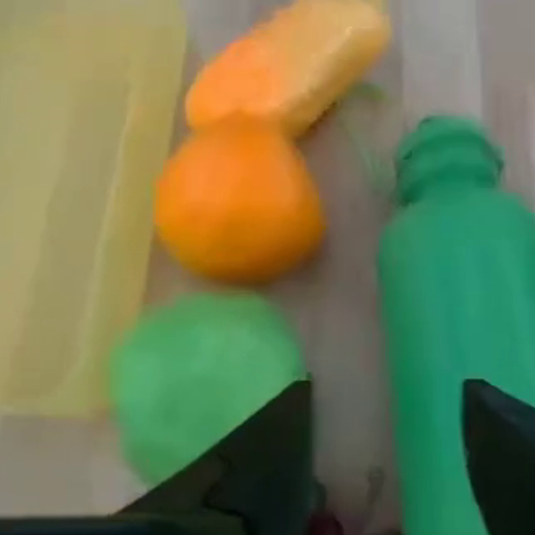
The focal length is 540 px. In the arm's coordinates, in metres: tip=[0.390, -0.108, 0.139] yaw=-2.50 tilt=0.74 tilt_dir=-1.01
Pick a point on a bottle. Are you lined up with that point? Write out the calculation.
Bottle: at (469, 316)
Spot straight below the gripper: (336, 468)
Gap right in the picture: about 0.043 m
Gap up in the picture: about 0.046 m
Picture right, in the arm's axes = (cos(yaw), sin(yaw)) = (cos(-2.50), sin(-2.50)) = (-0.801, -0.598)
Picture up, in the arm's axes = (-sin(yaw), cos(yaw)) = (0.598, -0.801)
Move = gap right * picture right + gap up * picture up = 0.043 * (-0.801, -0.598) + 0.046 * (0.598, -0.801) = (-0.007, -0.063) m
Target = tip + move = (0.390, -0.108) + (-0.007, -0.063) = (0.383, -0.171) m
Distance to move = sqrt((-0.007)^2 + (-0.063)^2) = 0.063 m
Lined up (within 0.02 m)? 0.063 >= 0.02, so no
